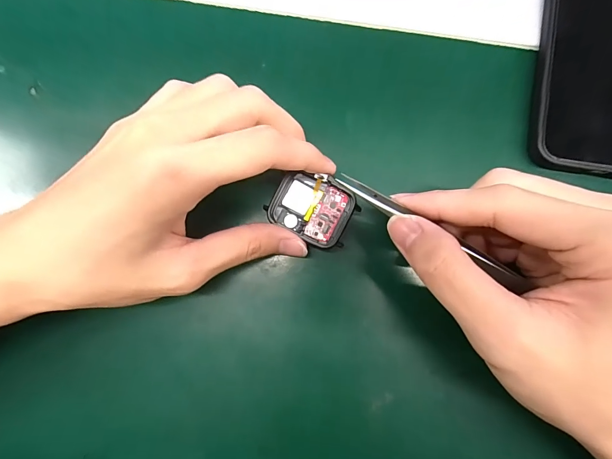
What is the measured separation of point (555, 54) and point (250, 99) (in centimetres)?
18.6

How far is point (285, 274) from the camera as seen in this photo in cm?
19.9

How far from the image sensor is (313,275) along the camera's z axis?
0.201 metres

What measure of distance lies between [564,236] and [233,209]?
6.28 inches

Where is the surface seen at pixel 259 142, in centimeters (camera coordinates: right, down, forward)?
(-2.1, -3.8, 14.5)

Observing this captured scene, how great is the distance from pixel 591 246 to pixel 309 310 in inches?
5.31

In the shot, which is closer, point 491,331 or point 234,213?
point 491,331

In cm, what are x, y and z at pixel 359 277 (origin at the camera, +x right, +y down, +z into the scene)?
(3.2, 2.9, 20.1)

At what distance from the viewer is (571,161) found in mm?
193

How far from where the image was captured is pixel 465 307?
13.0cm

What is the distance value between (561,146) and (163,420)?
283 millimetres

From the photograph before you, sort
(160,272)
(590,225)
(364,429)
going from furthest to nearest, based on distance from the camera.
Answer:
(364,429) → (160,272) → (590,225)

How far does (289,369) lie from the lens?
0.636 feet

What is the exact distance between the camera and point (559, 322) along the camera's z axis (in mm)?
125

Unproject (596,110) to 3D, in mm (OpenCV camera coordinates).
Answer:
(170, -70, 194)

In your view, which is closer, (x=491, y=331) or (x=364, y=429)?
(x=491, y=331)

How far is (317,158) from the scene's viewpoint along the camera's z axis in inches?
6.73

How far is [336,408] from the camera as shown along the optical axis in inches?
7.46

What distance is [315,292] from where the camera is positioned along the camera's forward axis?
0.200 meters

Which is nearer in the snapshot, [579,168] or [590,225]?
[590,225]

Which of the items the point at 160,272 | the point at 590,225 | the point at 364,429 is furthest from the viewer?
the point at 364,429

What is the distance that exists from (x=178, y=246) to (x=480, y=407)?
7.55 inches

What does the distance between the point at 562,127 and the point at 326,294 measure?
172mm
